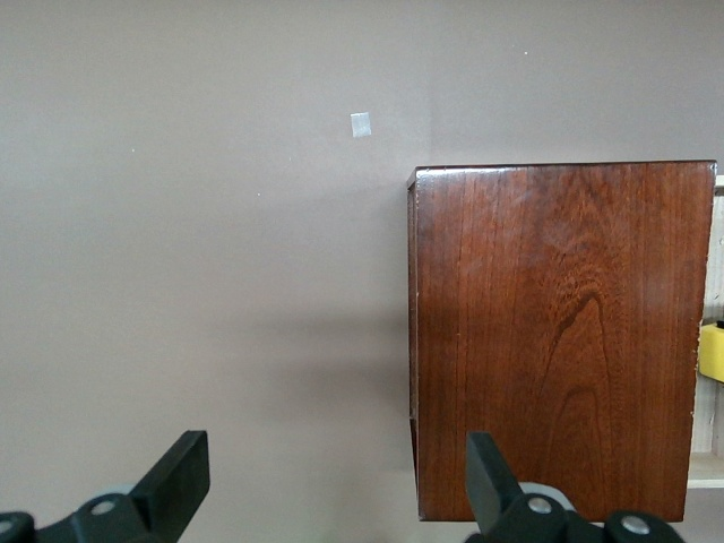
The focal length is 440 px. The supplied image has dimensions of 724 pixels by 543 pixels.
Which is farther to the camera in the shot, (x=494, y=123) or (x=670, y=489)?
(x=494, y=123)

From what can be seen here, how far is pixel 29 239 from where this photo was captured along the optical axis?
62.6cm

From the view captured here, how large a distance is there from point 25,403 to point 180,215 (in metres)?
0.387

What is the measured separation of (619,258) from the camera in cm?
38.5

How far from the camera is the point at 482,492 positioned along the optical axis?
0.129 m

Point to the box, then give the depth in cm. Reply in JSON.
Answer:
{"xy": [560, 334], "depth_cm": 39.7}

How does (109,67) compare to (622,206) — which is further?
(109,67)

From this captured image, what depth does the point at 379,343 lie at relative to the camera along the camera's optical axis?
0.624 meters

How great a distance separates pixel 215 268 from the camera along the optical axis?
0.620m

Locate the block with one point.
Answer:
(710,351)

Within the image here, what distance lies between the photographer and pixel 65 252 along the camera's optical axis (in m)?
0.627

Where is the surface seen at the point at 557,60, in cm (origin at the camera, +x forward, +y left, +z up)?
(55.7, -24.5, 27.7)

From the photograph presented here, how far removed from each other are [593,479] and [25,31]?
0.865m

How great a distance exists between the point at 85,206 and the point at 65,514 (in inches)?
19.26

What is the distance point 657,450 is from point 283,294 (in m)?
0.466

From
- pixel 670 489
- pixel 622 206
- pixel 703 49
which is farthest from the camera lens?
pixel 703 49

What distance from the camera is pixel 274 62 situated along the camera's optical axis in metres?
0.574

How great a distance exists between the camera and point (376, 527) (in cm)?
67.0

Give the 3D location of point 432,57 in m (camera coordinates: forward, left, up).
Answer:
(0.564, -0.087, 0.284)
